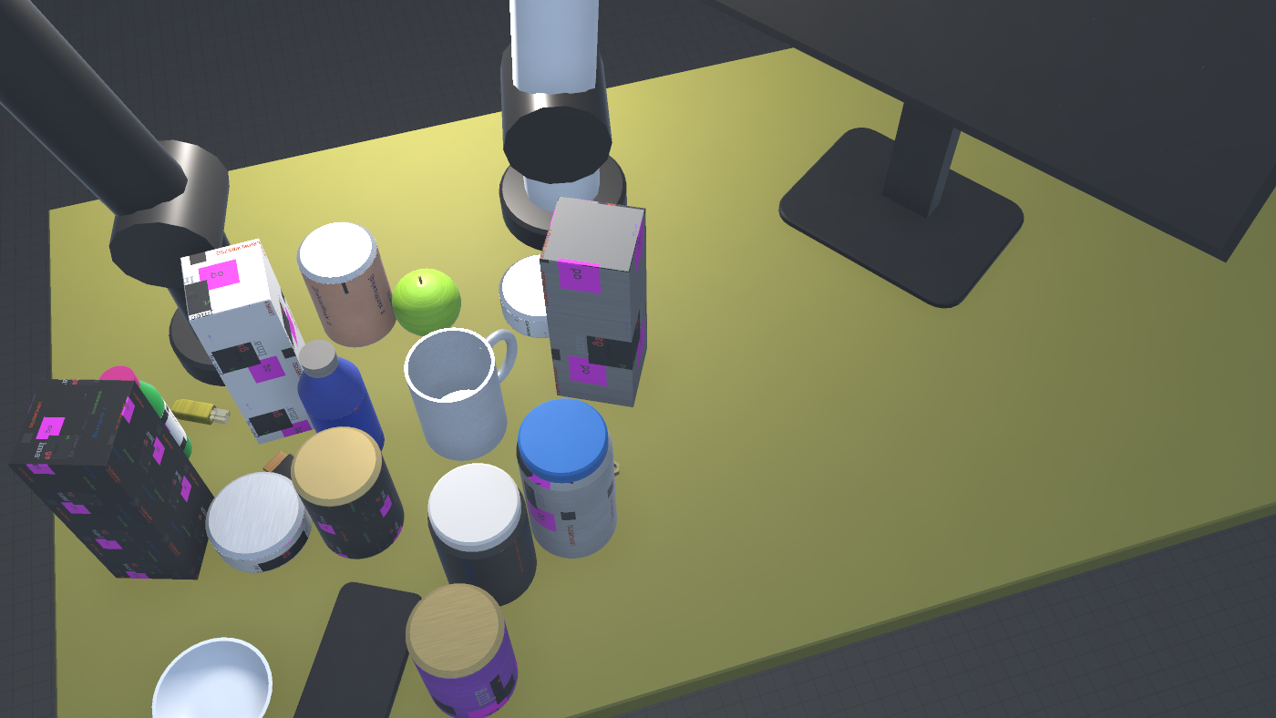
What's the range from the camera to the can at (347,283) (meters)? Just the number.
1.050

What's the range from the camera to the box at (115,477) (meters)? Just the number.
0.844

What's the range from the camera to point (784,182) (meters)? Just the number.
1.251

